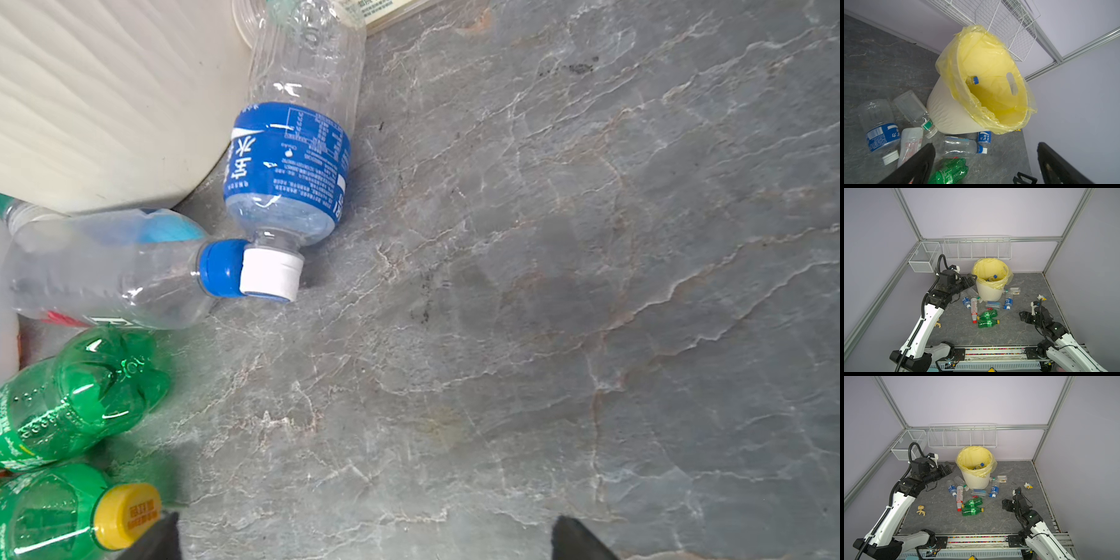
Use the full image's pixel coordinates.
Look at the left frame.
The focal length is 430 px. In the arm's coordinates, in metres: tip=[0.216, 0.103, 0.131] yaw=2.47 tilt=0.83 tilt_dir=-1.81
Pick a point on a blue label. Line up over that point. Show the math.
Blue label: pixel (286, 160)
Going straight down, the gripper lands at: (467, 478)
Offset right in the picture ≈ -0.067 m
Offset up in the picture ≈ 0.139 m
Picture right, in the arm's axes = (cos(yaw), sin(yaw)) = (cos(2.47), sin(2.47)) = (-0.783, 0.622)
Picture up, in the arm's axes = (-sin(yaw), cos(yaw)) = (-0.622, -0.783)
Move = offset right × picture right + offset up × picture up = -0.067 × (-0.783, 0.622) + 0.139 × (-0.622, -0.783) = (-0.034, -0.151) m
Goal = tip + move = (0.216, 0.103) + (-0.034, -0.151) = (0.182, -0.048) m
Length of the move = √((-0.034)² + (-0.151)²) = 0.155 m
Lined up before the move (within 0.02 m)? 0.155 ≥ 0.02, so no
